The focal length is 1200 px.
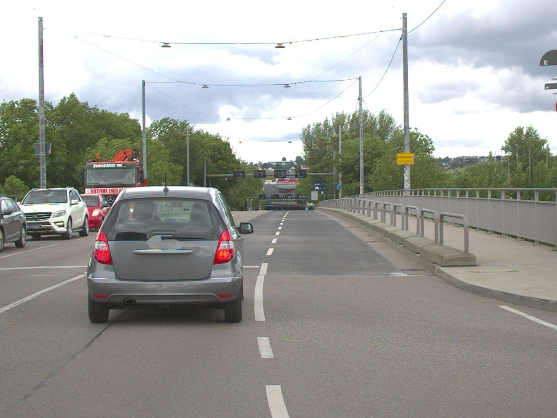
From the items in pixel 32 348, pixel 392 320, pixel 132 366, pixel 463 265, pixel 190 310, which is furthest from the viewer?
pixel 463 265

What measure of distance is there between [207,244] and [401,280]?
27.0 ft

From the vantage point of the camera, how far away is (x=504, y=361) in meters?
11.2

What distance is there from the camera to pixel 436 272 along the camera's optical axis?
74.6ft

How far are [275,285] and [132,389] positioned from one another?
10.1 metres

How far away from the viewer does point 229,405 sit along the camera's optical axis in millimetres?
8966

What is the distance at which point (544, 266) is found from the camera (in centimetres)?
2178

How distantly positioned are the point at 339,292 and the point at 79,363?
7.63 metres

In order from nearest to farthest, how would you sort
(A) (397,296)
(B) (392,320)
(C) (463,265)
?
(B) (392,320)
(A) (397,296)
(C) (463,265)

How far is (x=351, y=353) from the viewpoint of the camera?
11551mm

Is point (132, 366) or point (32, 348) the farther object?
point (32, 348)

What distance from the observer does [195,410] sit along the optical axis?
8.67m

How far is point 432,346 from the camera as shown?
1206 centimetres

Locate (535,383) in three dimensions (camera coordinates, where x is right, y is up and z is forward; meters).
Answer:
(2.14, -1.44, 10.01)

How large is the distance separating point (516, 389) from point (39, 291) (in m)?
10.2

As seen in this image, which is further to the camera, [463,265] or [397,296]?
[463,265]

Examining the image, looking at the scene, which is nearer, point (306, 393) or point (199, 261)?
point (306, 393)

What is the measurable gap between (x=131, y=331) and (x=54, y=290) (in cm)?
577

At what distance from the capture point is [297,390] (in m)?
9.52

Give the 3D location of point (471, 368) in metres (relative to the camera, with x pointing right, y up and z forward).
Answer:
(1.73, -1.42, 10.72)

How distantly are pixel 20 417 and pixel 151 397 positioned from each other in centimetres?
116

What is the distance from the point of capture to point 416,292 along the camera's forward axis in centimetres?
1828

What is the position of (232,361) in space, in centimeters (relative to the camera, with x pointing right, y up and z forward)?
(-42, -140, 1114)
